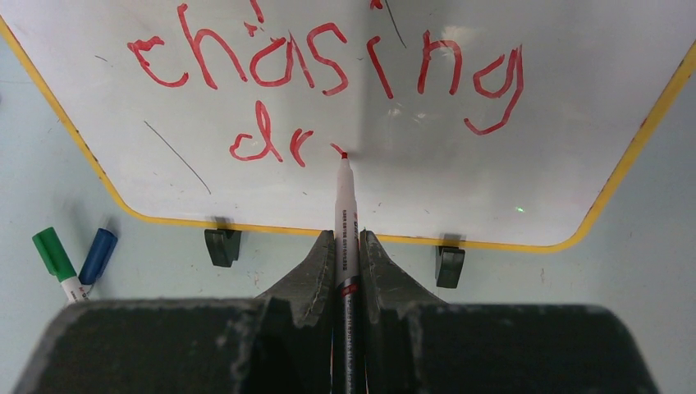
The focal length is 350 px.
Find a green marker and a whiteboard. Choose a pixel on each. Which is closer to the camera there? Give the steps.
Green marker: at (47, 241), depth: about 24.9 cm
Whiteboard: at (487, 100), depth: about 16.1 cm
Comparison: 16.1 < 24.9
Closer to the camera: whiteboard
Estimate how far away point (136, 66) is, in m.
0.169
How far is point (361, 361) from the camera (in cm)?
9.3
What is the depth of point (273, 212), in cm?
22.8
